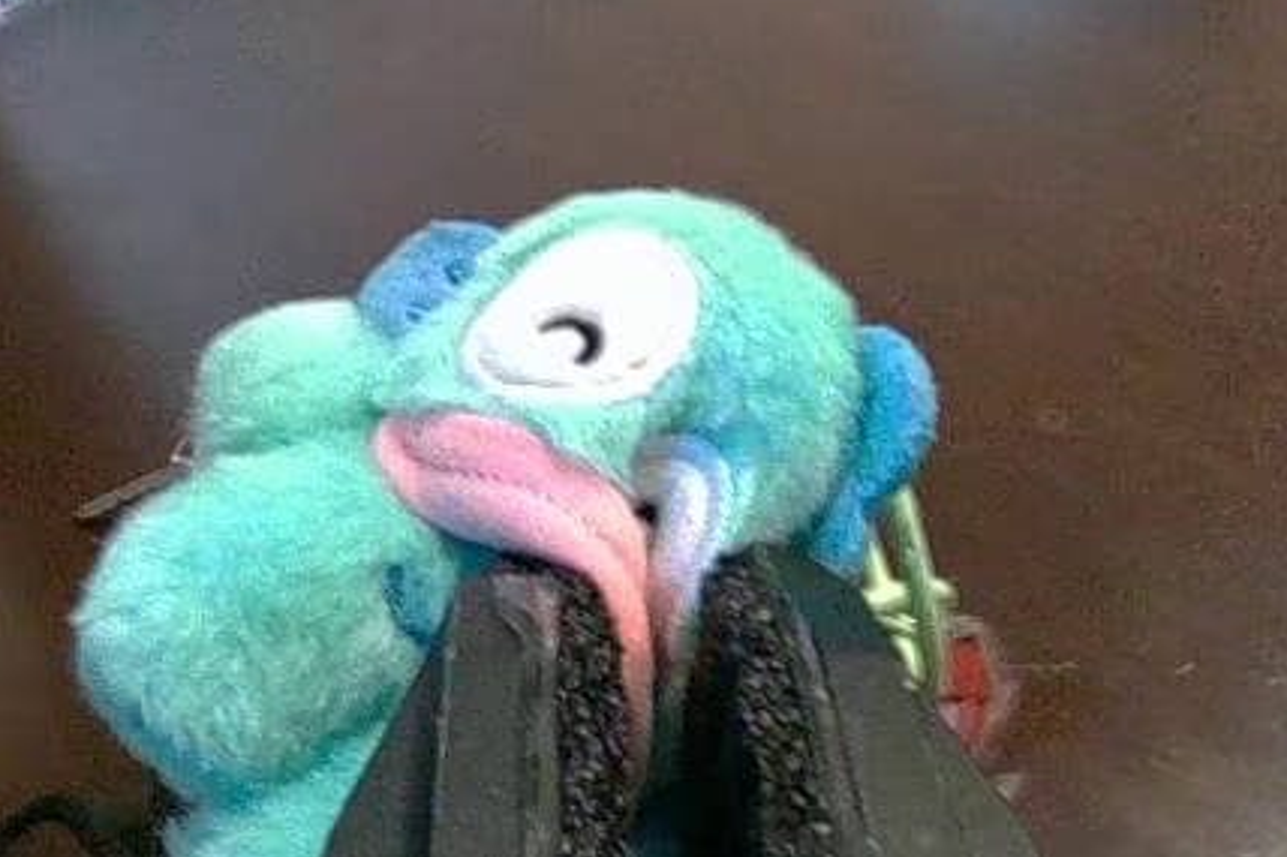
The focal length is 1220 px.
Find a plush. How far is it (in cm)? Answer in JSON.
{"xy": [617, 386], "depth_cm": 10.6}
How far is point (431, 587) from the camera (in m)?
0.107
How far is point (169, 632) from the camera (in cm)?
10.1
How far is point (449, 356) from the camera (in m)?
0.117
